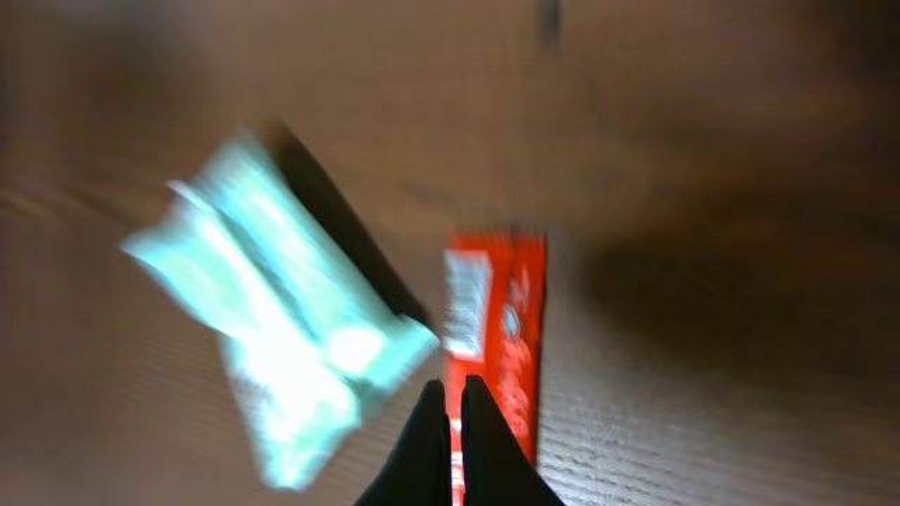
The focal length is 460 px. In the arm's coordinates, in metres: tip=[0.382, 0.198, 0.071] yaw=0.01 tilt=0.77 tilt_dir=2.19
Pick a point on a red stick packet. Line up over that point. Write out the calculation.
Red stick packet: pixel (495, 262)
Spot straight below the gripper: (544, 387)
Gap right in the picture ≈ -0.016 m
Gap up in the picture ≈ 0.043 m
Picture right, in the arm's axes = (cos(yaw), sin(yaw)) = (cos(0.01), sin(0.01)) = (1.000, 0.010)
Picture up, in the arm's axes = (-sin(yaw), cos(yaw)) = (-0.010, 1.000)
Move = gap right × picture right + gap up × picture up = -0.016 × (1.000, 0.010) + 0.043 × (-0.010, 1.000) = (-0.016, 0.043) m
New position = tip + move = (0.382, 0.198) + (-0.016, 0.043) = (0.366, 0.241) m
Length of the move = √((-0.016)² + 0.043²) = 0.046 m
Already lined up (within 0.02 m)? 0.046 ≥ 0.02, so no
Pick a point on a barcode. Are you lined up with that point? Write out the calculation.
Barcode: pixel (470, 271)
Spot straight below the gripper: (544, 387)
Gap right in the picture ≈ -0.026 m
Gap up in the picture ≈ 0.040 m
Picture right, in the arm's axes = (cos(yaw), sin(yaw)) = (cos(0.01), sin(0.01)) = (1.000, 0.010)
Picture up, in the arm's axes = (-sin(yaw), cos(yaw)) = (-0.010, 1.000)
Move = gap right × picture right + gap up × picture up = -0.026 × (1.000, 0.010) + 0.040 × (-0.010, 1.000) = (-0.026, 0.040) m
New position = tip + move = (0.382, 0.198) + (-0.026, 0.040) = (0.356, 0.238) m
Length of the move = √((-0.026)² + 0.040²) = 0.048 m
Lined up (within 0.02 m)? 0.048 ≥ 0.02, so no
